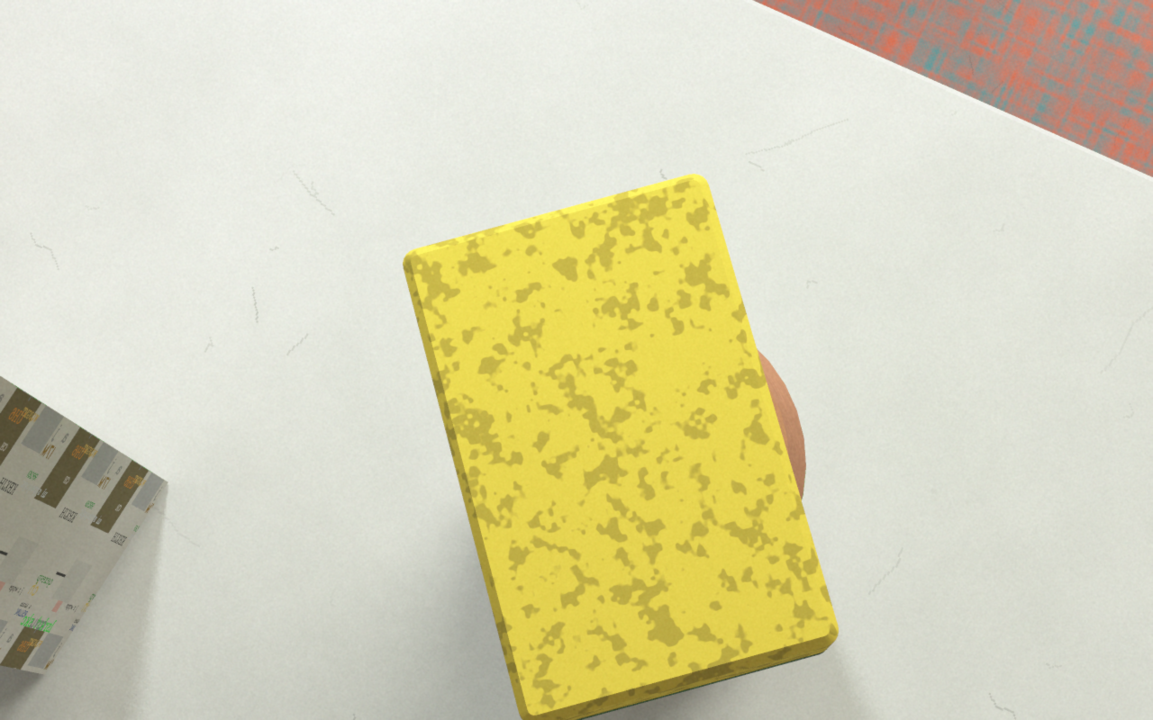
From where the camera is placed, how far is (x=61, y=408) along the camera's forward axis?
0.643m

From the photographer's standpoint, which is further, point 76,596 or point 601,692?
point 76,596

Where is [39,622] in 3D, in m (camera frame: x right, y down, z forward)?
(-0.147, 0.072, 0.596)

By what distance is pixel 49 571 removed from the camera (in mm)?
581

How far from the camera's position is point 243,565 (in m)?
0.631

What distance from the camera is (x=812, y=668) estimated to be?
61.7 centimetres

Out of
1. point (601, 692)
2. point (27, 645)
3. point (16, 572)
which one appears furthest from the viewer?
point (27, 645)

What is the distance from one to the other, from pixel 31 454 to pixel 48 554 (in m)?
0.059

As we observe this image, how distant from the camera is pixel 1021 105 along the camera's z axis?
4.314 feet

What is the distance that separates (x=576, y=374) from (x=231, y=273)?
217 mm

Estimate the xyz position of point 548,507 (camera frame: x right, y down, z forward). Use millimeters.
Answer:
(-6, 31, 454)

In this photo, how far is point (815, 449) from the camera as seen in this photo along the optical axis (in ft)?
2.067

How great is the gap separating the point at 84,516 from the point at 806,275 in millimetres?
218

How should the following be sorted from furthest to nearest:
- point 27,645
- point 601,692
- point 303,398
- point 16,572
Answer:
point 303,398 → point 27,645 → point 16,572 → point 601,692

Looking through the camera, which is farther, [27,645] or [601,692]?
[27,645]

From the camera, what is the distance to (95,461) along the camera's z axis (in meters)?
0.566

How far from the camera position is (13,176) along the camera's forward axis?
2.158ft

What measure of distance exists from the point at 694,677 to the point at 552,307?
0.274 feet

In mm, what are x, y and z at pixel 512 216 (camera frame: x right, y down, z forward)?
(-19, -43, 648)

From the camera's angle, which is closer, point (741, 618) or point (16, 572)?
point (741, 618)

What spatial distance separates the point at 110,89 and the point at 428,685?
20.6cm

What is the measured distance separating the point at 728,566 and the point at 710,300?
5.7cm

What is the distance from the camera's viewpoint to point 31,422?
20.07 inches
